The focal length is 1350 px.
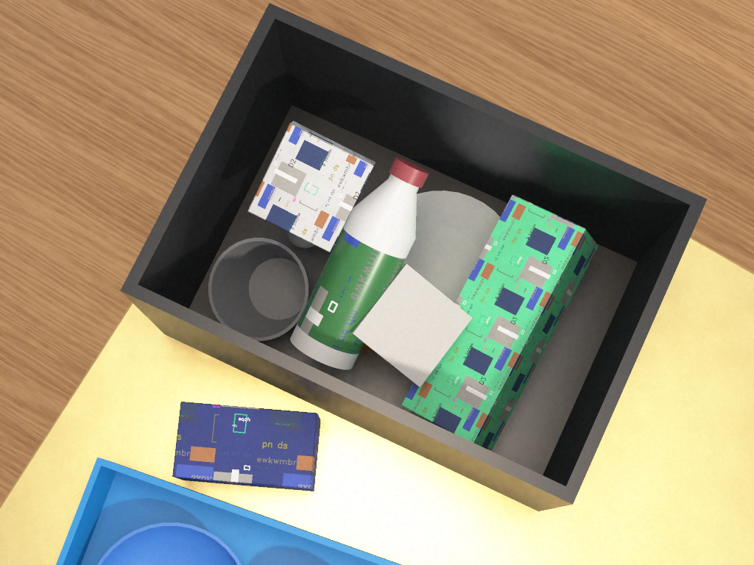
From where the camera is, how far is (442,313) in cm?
112.0

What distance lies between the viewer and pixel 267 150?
4.194 feet

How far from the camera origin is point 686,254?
1.268 m

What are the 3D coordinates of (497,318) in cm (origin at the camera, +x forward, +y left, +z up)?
(113.1, -10.1, -3.1)

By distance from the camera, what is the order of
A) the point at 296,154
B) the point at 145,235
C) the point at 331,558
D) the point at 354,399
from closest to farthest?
the point at 354,399, the point at 296,154, the point at 331,558, the point at 145,235

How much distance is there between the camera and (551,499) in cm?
104.7

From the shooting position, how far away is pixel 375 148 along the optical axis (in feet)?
4.214

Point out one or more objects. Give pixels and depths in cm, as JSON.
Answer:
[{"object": "cup", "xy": [259, 288], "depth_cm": 125.0}, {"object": "box", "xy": [311, 186], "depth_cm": 109.9}]

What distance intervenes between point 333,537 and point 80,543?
0.733 feet

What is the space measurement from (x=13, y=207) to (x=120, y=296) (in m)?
0.213

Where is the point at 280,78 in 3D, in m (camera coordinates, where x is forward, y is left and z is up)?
(1.196, 0.085, 0.181)

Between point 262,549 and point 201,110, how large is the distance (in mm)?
987

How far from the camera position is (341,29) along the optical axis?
2.072 m

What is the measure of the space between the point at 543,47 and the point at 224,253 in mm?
1024

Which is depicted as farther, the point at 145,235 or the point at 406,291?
the point at 145,235

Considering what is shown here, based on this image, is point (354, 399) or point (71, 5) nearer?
point (354, 399)

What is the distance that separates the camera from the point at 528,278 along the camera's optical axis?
112.9 centimetres

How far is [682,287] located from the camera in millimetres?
1262
